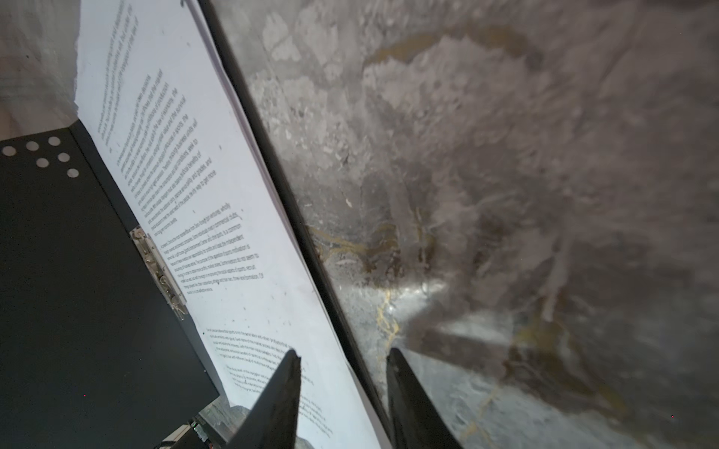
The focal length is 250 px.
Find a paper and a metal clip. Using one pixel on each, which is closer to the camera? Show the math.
Paper: at (155, 113), depth: about 13.8 cm
Metal clip: at (155, 265), depth: about 25.7 cm
Compare the depths: 13.8 < 25.7
Closer: paper
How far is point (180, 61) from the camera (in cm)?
10.9
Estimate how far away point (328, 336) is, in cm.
12.1
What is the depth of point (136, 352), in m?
0.26
